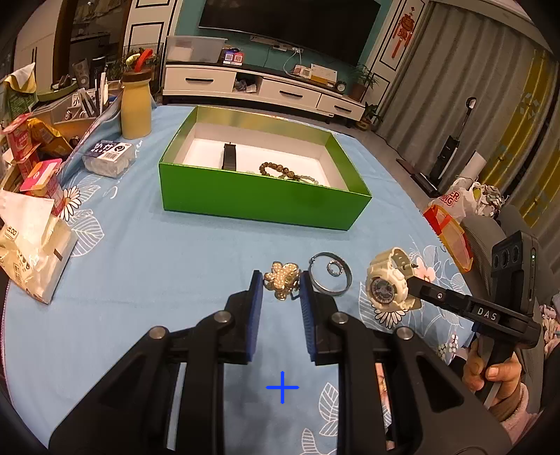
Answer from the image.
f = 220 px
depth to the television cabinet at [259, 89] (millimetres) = 1638
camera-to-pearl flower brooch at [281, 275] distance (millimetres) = 129
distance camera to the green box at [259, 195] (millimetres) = 252
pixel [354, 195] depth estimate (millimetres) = 268
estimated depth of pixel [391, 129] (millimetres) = 2316
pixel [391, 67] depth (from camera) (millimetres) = 1883
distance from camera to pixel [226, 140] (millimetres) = 395
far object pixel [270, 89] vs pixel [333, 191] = pixel [270, 89]
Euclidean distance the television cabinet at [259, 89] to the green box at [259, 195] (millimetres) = 1802
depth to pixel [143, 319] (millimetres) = 159
